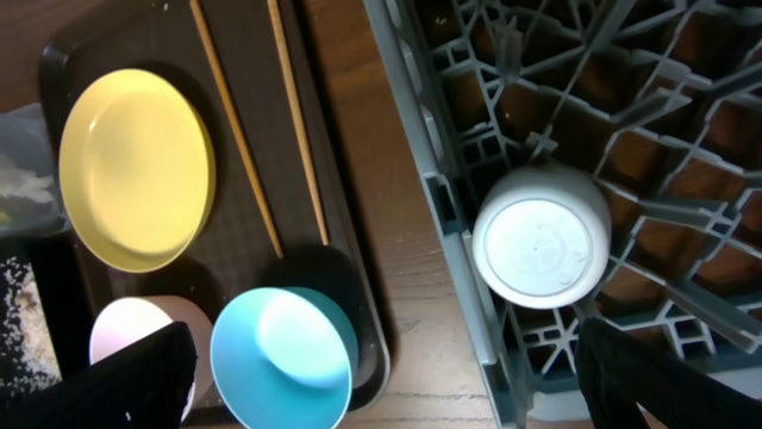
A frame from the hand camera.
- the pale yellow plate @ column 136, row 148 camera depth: 366 millimetres
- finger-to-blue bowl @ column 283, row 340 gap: 257 millimetres
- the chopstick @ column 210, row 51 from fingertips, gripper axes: Left: 146 millimetres; up: 60 millimetres; forward: 286 millimetres
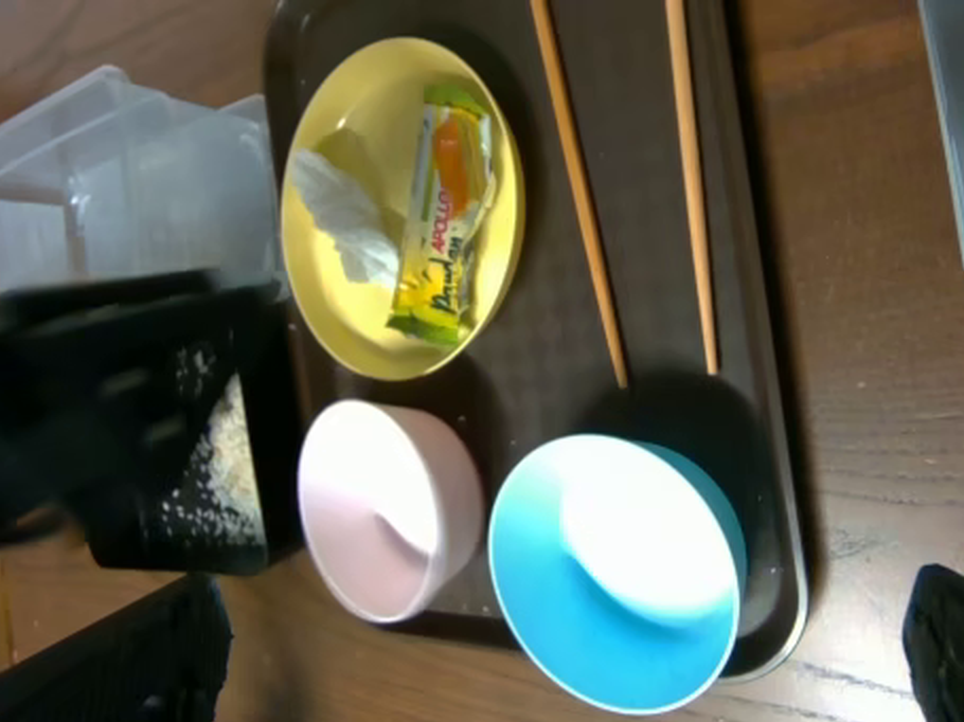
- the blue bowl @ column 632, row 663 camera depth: 311 millimetres
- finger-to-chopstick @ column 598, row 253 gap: 249 millimetres
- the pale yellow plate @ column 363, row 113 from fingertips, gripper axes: Left: 113 millimetres; up: 46 millimetres; forward: 354 millimetres
